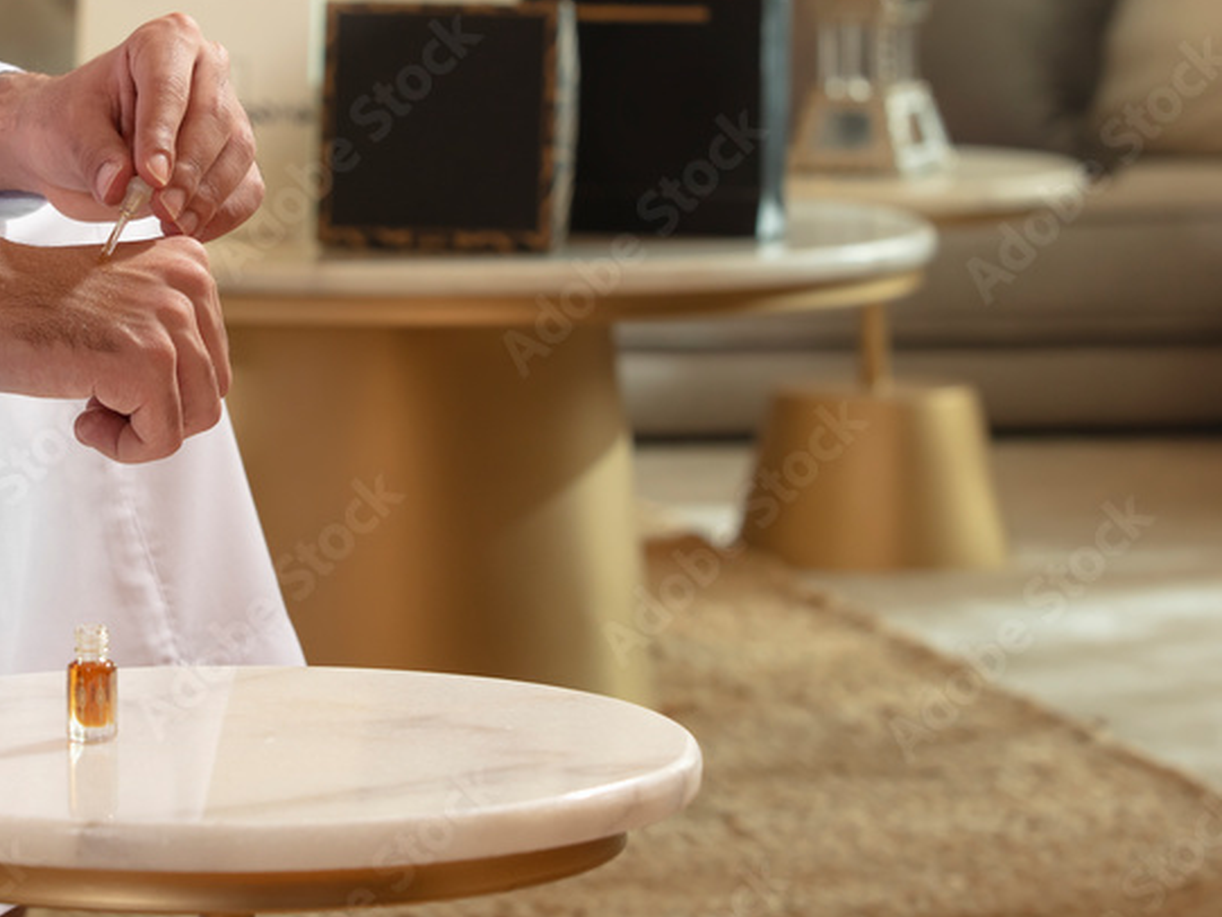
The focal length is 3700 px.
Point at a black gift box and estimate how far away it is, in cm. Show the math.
Pixel: (446, 125)
Edges: (324, 186), (572, 62)
Apparent size = sqrt((572 - 324)^2 + (186 - 62)^2) = 277 px
True size ≈ 16.3 cm
Depth = focal length * true size / apparent size = 3700 * 16.3 / 277 = 217.7 cm
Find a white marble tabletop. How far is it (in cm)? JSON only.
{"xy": [229, 769], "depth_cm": 140.2}
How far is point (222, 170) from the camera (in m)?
1.62
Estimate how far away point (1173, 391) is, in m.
3.16
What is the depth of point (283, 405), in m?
2.18
